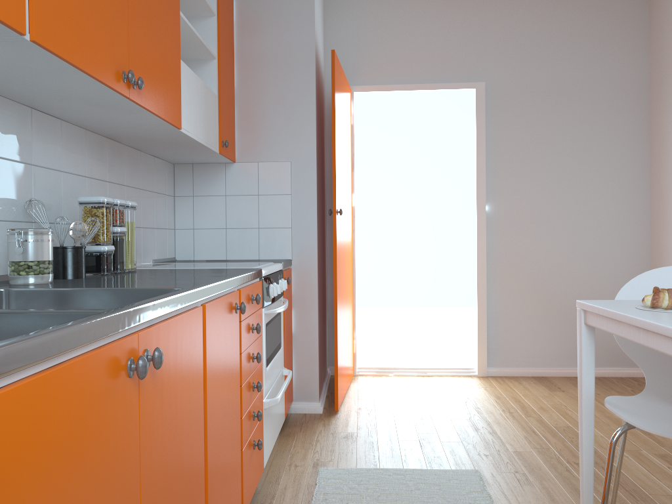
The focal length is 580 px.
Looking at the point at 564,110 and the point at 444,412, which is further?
the point at 564,110

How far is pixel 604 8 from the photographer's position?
4.01 m

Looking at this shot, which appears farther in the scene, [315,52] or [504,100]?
[504,100]

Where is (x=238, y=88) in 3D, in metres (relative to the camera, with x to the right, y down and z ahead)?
(-0.45, -0.89, 3.28)

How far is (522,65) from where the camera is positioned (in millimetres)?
4060

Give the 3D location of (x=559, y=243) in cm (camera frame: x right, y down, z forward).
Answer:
(168, -2, 406)

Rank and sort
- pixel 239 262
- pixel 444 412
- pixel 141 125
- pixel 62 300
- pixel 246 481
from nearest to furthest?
pixel 62 300, pixel 246 481, pixel 141 125, pixel 239 262, pixel 444 412

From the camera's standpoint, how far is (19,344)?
66 centimetres

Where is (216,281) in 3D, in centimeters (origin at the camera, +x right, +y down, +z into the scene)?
(-28, 10, 158)

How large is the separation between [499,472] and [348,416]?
979 mm

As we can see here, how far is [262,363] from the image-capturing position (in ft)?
7.56

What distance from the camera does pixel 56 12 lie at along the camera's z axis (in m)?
1.35

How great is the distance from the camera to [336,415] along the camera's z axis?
322 cm

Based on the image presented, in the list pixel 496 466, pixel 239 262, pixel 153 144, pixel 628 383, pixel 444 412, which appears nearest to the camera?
pixel 496 466

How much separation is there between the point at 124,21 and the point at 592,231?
3432 millimetres

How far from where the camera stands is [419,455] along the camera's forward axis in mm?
2614

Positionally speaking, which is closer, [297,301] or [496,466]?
[496,466]

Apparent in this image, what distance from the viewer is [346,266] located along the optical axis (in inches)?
147

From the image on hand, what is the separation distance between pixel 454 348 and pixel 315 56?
28.0 ft

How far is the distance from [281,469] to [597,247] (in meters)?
2.78

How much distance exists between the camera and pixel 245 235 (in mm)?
3285

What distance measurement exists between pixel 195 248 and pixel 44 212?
1376 millimetres

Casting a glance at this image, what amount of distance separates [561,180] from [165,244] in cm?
271
